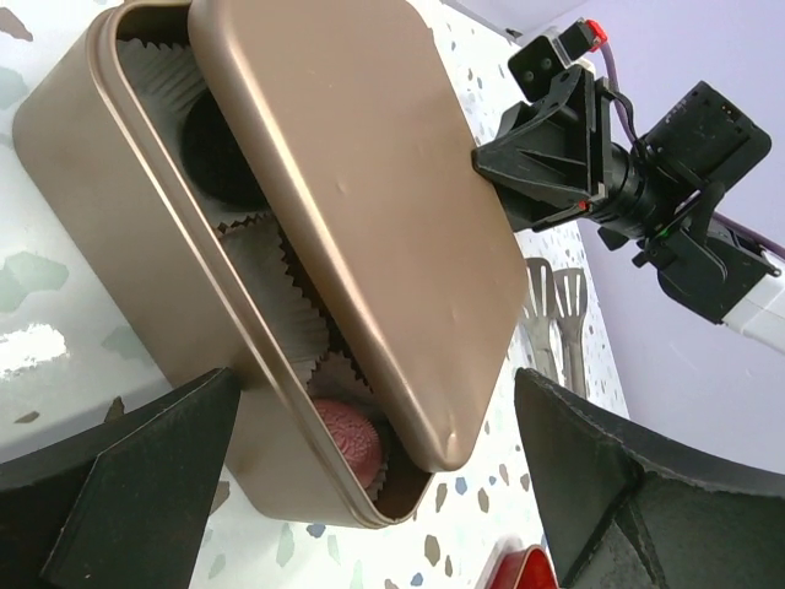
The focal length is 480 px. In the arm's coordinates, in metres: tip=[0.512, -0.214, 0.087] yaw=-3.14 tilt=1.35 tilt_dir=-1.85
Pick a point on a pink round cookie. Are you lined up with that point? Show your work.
Pink round cookie: at (347, 432)
Going straight down, the gripper lands at: (373, 377)
Error right in the picture ≈ 0.016 m (measured in the arm's xy plane; from this camera angle, the point appears left of the landing spot)
Error up in the picture ≈ -0.014 m
Picture right, in the arm's axes = (cos(yaw), sin(yaw)) = (cos(-3.14), sin(-3.14)) = (-1.000, -0.002)
Picture up, in the arm's axes = (-sin(yaw), cos(yaw)) = (0.002, -1.000)
Move = error right · picture right + error up · picture up = 0.016 · (-1.000, -0.002) + (-0.014) · (0.002, -1.000) = (-0.016, 0.014) m
New position = tip + move = (0.512, -0.214) + (-0.016, 0.014) = (0.496, -0.200) m
Length of the move = √((-0.016)² + 0.014²) = 0.021 m
Lined up (within 0.02 m)? 0.021 ≥ 0.02, so no
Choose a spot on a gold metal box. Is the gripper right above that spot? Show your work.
Gold metal box: at (135, 246)
Going straight down, the gripper lands at: (373, 377)
Error right in the picture ≈ -0.061 m
Error up in the picture ≈ 0.033 m
Picture right, in the arm's axes = (cos(yaw), sin(yaw)) = (cos(-3.14), sin(-3.14)) = (-1.000, -0.002)
Picture up, in the arm's axes = (-sin(yaw), cos(yaw)) = (0.002, -1.000)
Move = error right · picture right + error up · picture up = -0.061 · (-1.000, -0.002) + 0.033 · (0.002, -1.000) = (0.061, -0.033) m
New position = tip + move = (0.512, -0.214) + (0.061, -0.033) = (0.573, -0.247) m
Length of the move = √(0.061² + (-0.033)²) = 0.069 m
Lined up (within 0.02 m)? 0.069 ≥ 0.02, so no
